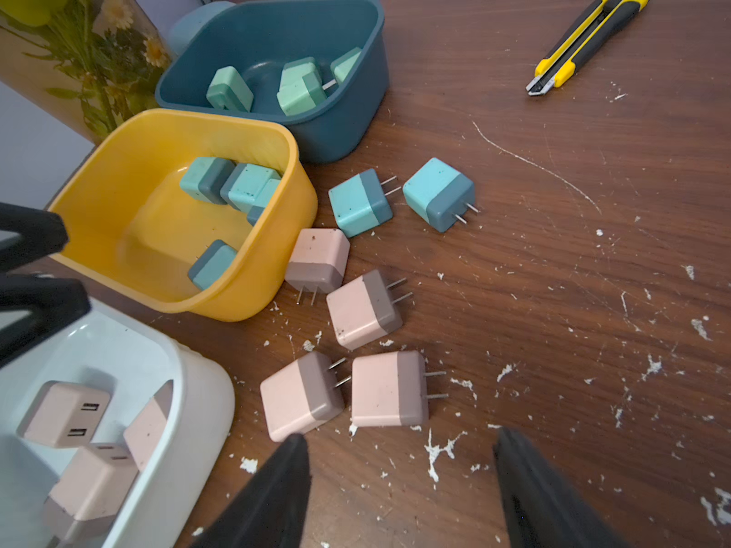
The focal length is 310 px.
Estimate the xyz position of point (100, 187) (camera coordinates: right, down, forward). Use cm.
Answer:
(-28.0, -8.6, 35.3)

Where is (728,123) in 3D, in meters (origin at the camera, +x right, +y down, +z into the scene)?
(0.306, -0.119, 0.232)

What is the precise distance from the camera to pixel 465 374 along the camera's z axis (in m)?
0.214

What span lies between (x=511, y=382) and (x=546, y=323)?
1.88 inches

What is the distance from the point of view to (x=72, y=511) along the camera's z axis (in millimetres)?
229

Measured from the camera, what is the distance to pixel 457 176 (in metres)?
0.256

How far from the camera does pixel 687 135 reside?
0.238 meters

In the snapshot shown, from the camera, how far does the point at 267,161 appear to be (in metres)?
0.322

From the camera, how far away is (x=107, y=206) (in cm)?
36.2

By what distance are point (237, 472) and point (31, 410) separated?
0.192 meters

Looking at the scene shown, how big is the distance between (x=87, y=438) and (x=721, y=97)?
0.616m

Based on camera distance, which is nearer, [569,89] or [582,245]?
[582,245]

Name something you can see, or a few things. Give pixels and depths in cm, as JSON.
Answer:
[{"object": "yellow bin", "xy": [206, 118], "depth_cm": 31.3}]

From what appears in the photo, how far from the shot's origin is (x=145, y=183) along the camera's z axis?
385mm

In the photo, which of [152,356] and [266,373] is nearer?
[266,373]

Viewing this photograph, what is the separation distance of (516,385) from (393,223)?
166 mm

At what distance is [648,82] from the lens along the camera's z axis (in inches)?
10.81

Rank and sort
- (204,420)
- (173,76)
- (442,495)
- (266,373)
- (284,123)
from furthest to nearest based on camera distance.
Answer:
(173,76) → (284,123) → (266,373) → (204,420) → (442,495)
